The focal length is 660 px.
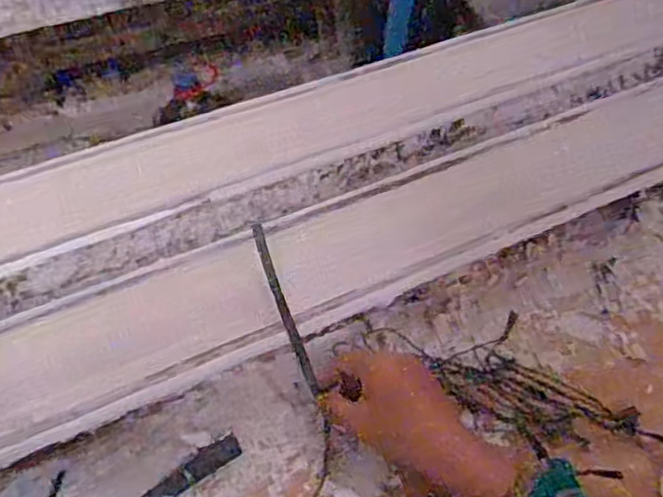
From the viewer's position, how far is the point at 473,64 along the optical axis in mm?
779

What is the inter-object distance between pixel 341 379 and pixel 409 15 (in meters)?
1.05

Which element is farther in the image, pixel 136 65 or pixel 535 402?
pixel 136 65

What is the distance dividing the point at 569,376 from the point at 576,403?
0.085ft

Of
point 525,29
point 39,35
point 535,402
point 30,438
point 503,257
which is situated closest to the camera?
point 30,438

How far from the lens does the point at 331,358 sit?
55.3 centimetres

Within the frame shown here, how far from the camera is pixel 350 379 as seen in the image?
21.19 inches

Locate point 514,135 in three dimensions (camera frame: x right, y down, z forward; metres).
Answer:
(0.203, -0.125, 0.730)

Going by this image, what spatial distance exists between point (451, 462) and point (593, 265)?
257mm

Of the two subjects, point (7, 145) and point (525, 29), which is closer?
point (525, 29)

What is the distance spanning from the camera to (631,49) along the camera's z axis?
1.06 m

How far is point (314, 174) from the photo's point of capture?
693mm

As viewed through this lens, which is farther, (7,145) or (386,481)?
(7,145)

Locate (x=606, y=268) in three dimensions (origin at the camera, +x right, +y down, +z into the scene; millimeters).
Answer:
(259, 19, 623)

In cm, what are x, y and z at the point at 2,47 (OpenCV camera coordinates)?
(-113.1, -69.2, 227.5)

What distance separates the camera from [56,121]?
244.7 centimetres

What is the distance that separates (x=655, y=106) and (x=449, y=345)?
0.52 metres

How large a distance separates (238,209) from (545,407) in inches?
13.45

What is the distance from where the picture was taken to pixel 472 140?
0.77 metres

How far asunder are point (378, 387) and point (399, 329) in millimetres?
63

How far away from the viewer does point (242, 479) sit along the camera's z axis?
0.48 m

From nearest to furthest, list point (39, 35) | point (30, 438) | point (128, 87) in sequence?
point (30, 438) < point (39, 35) < point (128, 87)

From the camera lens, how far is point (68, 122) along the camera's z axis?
8.101 ft
